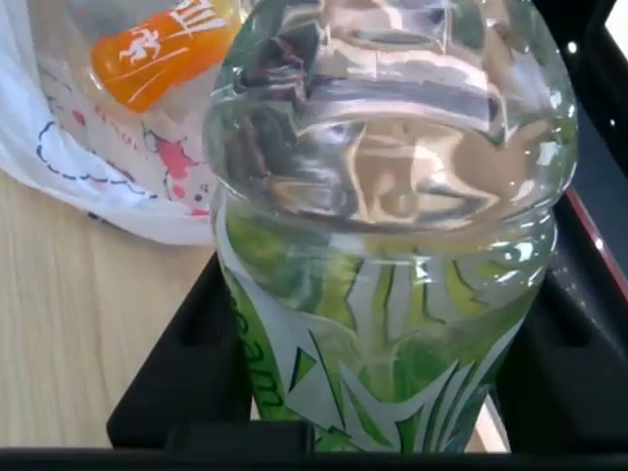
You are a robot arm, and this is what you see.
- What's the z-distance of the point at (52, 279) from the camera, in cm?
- 27 centimeters
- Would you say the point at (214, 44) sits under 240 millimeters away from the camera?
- nope
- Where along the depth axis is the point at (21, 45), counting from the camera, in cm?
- 30 centimeters
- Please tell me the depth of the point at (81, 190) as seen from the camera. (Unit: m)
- 0.29 meters
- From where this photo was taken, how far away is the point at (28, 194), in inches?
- 11 inches
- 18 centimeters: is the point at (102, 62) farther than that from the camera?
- yep
